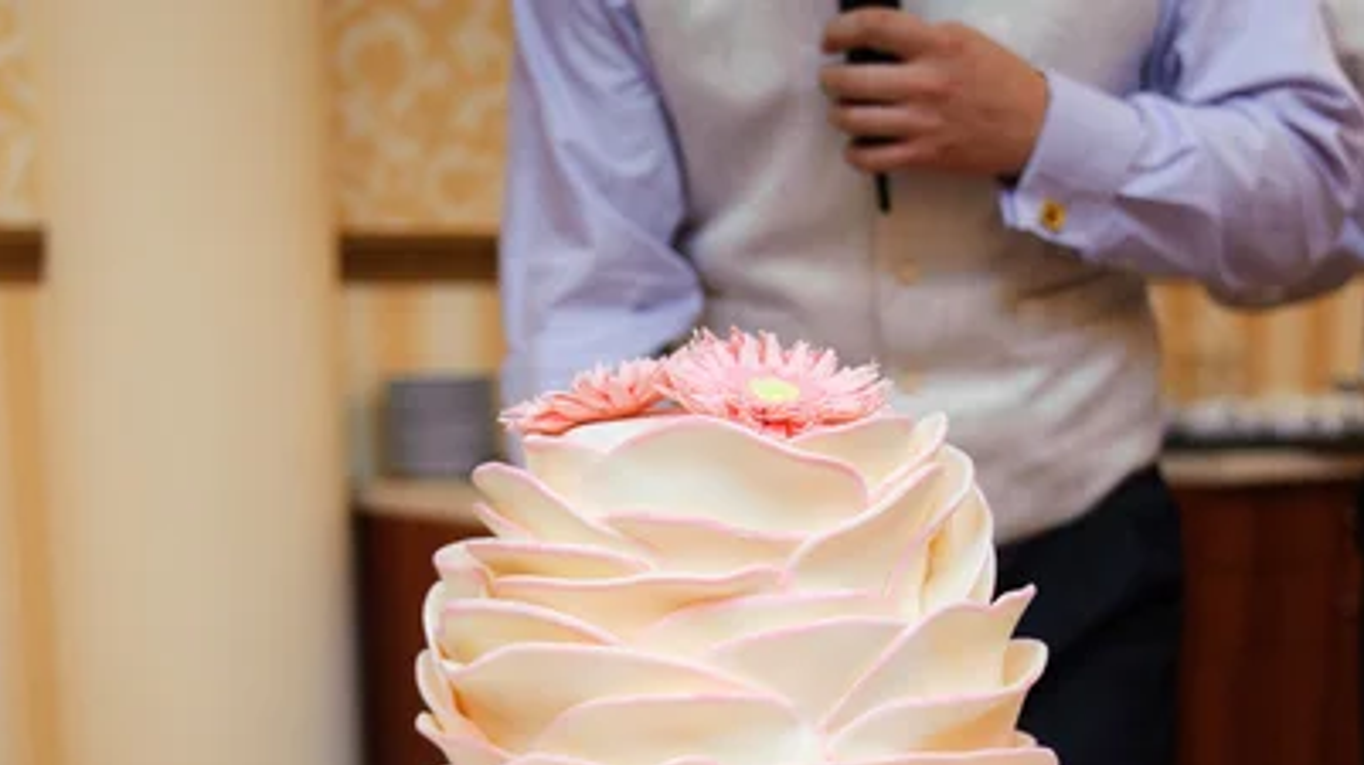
Prompt: Do you think the black trousers at (1107, 722) or the pink gerbera flower at (770, 382) is closer to the camera?
Response: the pink gerbera flower

Prompt: What's the real length of the pink gerbera flower at (770, 382), longest dimension (meters)?
Response: 0.09 metres

